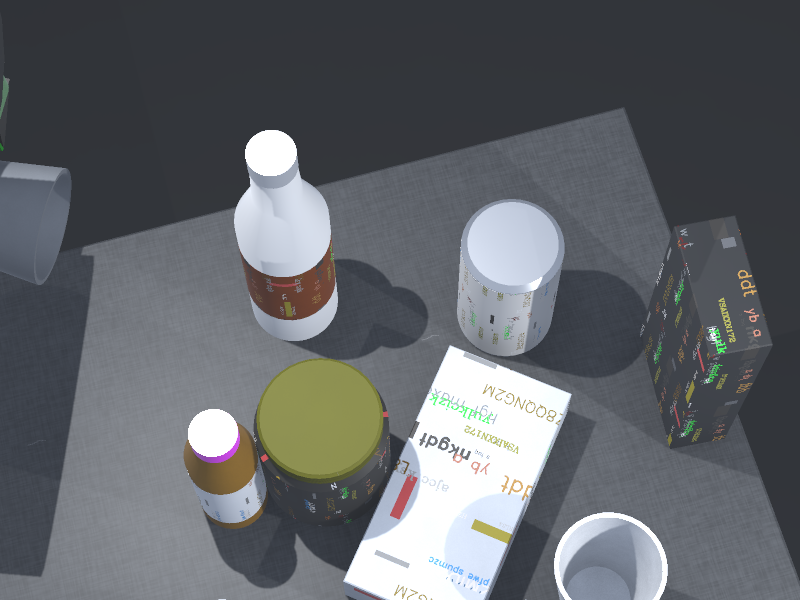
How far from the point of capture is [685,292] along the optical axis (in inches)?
43.32

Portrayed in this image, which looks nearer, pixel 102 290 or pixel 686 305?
pixel 686 305

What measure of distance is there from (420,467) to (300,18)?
3.700ft

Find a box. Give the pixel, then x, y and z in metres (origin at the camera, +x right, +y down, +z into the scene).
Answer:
[704,331], at (0.179, 0.018, 1.072)

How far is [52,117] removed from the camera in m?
2.168

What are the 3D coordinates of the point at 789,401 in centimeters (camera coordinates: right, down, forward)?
(43.2, 11.3, 202.9)

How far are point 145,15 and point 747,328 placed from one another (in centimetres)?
130.7

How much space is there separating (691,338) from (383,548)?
0.240m

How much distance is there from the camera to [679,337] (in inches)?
44.90

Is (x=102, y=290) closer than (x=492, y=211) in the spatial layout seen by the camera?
No

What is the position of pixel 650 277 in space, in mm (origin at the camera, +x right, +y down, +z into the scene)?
(176, -16, 1282)

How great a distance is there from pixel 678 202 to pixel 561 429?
927mm

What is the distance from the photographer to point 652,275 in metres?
1.283

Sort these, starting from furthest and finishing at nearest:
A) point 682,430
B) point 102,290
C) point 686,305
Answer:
point 102,290, point 682,430, point 686,305

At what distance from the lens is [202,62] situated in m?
2.194

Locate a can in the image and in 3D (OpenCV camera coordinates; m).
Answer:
[509, 276], at (0.069, -0.015, 1.151)

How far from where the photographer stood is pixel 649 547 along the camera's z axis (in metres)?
1.132

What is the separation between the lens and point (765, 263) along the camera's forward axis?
209.1cm

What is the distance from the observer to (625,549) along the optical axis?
1163mm
